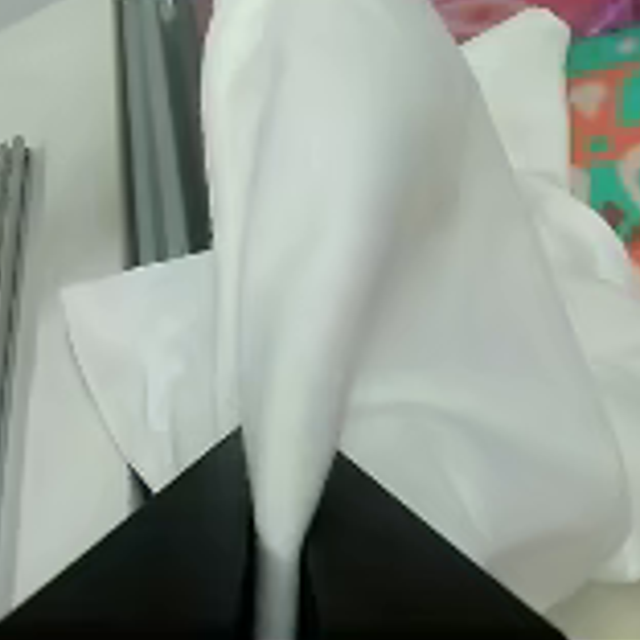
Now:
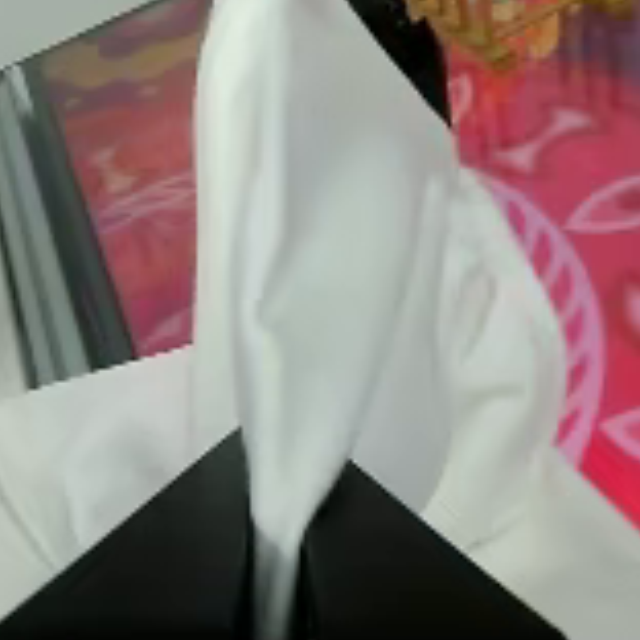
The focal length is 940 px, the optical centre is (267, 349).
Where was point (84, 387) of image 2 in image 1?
[176, 269]
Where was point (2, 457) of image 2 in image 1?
[87, 337]
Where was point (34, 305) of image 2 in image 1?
[144, 193]
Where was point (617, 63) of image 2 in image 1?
out of view
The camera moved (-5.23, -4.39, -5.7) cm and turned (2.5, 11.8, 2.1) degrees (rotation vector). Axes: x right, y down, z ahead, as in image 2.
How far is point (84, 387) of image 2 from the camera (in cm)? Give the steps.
Same point in image 1: (176, 269)
Lens distortion: small
Corrected for the turn = (176, 269) rotated by (-2.5, -11.8, -2.1) degrees = (-28, 315)
Disparity in x = -28 - 84 = -112 px
Pixels from centre = -28 - 267 = -295 px
Depth = (focal length * move right - pixels from centre * move ahead) / disparity = (940 * (-5.23) - (-295) * (-5.7)) / (-112) = (-4916.2 - 1681.5) / (-112) = -6597.7 / (-112) = 58.9 cm
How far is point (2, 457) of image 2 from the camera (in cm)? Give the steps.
Same point in image 1: (87, 337)
Lens distortion: small
Corrected for the turn = (87, 337) rotated by (-2.5, -11.8, -2.1) degrees = (-125, 389)
Disparity in x = -125 - 2 = -127 px
Pixels from centre = -125 - 267 = -392 px
Depth = (focal length * move right - pixels from centre * move ahead) / disparity = (940 * (-5.23) - (-392) * (-5.7)) / (-127) = (-4916.2 - 2234.4) / (-127) = -7150.6 / (-127) = 56.3 cm
